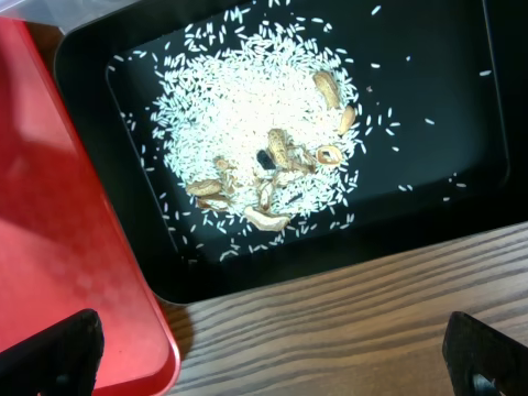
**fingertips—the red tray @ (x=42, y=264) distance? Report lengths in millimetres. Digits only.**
278

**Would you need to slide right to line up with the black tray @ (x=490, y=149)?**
yep

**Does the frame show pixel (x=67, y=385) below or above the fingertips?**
below

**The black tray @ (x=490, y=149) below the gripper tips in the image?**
nope

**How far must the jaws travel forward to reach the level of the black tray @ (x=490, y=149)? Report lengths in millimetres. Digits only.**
158

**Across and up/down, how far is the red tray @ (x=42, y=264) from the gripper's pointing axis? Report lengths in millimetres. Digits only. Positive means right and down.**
(-193, 102)

